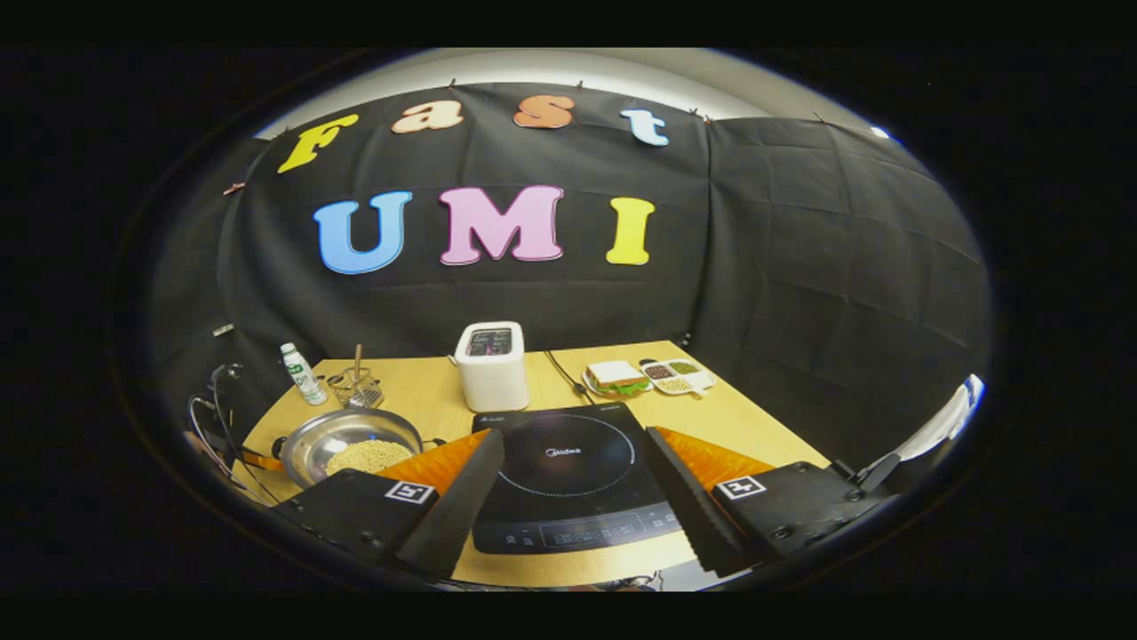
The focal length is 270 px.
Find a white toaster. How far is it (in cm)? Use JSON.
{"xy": [493, 365], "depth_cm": 44.1}
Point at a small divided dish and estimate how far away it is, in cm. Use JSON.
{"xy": [677, 376], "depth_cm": 64.1}
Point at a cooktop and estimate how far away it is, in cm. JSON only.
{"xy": [568, 467], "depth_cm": 32.9}
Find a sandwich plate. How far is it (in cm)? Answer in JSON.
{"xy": [616, 378], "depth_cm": 57.3}
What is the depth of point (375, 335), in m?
0.773
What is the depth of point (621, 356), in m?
0.786
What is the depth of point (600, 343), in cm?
101.4
